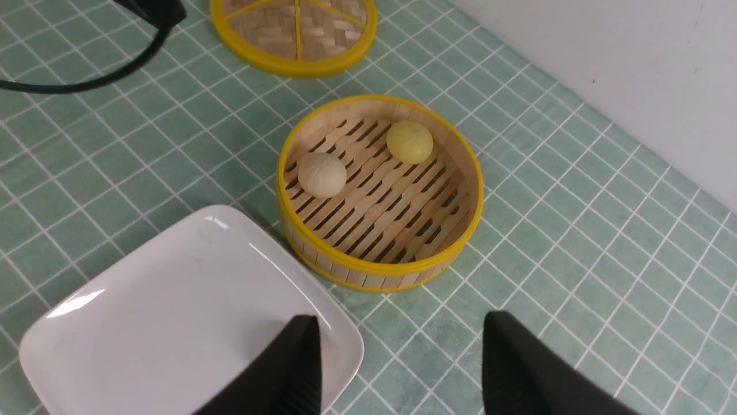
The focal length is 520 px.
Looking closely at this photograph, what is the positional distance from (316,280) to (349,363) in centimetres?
8.9

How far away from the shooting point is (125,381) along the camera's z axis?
475mm

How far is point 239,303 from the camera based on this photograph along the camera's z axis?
20.73 inches

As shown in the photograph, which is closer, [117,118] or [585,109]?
[117,118]

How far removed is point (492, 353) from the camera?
10.9 cm

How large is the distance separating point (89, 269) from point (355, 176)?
0.29 metres

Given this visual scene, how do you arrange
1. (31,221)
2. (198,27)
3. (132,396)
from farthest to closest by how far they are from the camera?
(198,27)
(31,221)
(132,396)

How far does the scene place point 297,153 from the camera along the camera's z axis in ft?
1.94

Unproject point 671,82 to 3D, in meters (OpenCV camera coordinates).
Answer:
(0.361, -0.166, 0.648)

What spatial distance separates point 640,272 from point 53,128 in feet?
2.30

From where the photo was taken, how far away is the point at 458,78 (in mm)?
742

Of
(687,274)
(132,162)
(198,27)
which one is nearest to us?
(132,162)

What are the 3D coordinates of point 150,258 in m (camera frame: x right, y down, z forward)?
(-0.231, 0.042, 0.530)

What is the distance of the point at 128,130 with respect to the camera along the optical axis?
0.61 meters

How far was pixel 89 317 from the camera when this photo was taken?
1.625 feet

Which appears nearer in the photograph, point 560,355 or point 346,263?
point 346,263

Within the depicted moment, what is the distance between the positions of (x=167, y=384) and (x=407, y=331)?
9.24 inches

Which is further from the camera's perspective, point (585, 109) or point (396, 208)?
point (585, 109)

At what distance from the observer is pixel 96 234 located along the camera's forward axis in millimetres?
541

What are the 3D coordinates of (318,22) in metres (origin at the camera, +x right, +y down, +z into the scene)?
(-0.083, -0.263, 0.711)

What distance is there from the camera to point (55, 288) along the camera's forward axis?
0.51 meters

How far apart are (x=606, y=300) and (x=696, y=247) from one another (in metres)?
0.16

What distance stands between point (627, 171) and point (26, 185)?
72.4 cm
